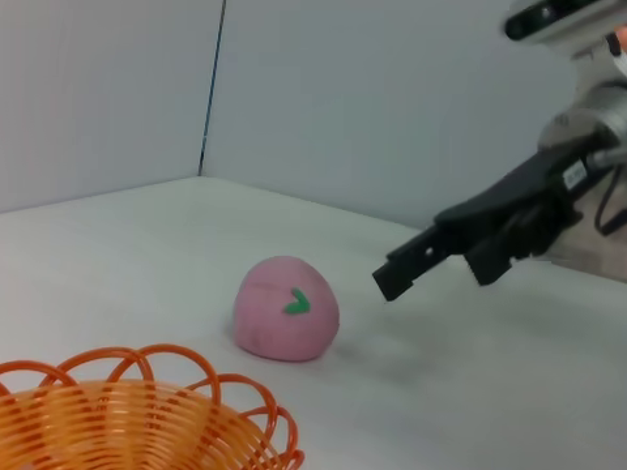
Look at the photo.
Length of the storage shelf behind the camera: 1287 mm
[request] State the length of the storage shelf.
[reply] The storage shelf is 1287 mm long.
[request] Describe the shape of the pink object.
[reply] It is rounded like a dome, with a flattened bottom.
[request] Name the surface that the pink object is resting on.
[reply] A white tabletop
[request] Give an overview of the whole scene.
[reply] A rounded pink object with a small green mark sits on a white table in front of pale grey panels. Part of an orange woven basket with a looped rim shows at the lower left, and a blurry black gripper reaches in from the right.
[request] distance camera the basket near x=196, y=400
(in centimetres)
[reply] About 32.3 centimeters
